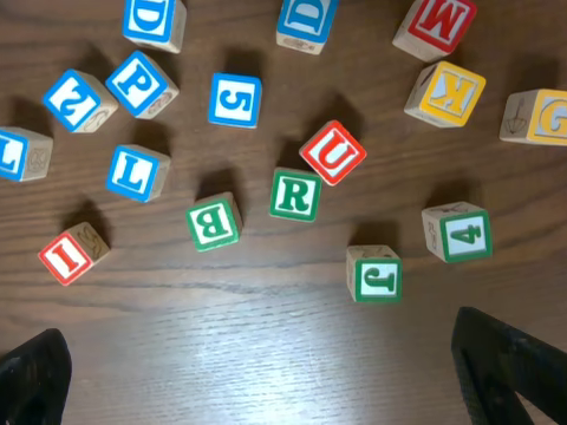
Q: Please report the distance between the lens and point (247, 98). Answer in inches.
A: 9.2
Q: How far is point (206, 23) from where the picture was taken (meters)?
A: 0.253
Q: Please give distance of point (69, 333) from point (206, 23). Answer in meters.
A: 0.260
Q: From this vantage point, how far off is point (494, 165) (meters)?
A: 0.276
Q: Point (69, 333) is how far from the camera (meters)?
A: 0.294
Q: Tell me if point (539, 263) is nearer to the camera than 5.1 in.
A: No
